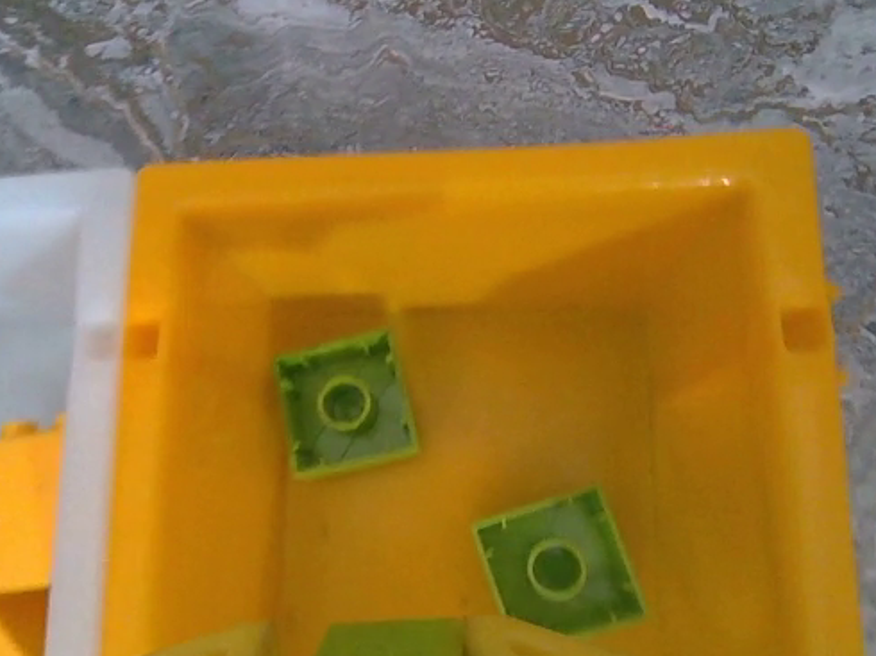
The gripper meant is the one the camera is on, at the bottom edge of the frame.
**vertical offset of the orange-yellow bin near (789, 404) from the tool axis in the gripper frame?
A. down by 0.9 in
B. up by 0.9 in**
B. up by 0.9 in

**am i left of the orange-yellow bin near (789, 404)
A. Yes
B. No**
A. Yes

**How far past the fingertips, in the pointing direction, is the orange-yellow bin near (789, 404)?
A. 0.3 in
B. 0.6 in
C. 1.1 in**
C. 1.1 in

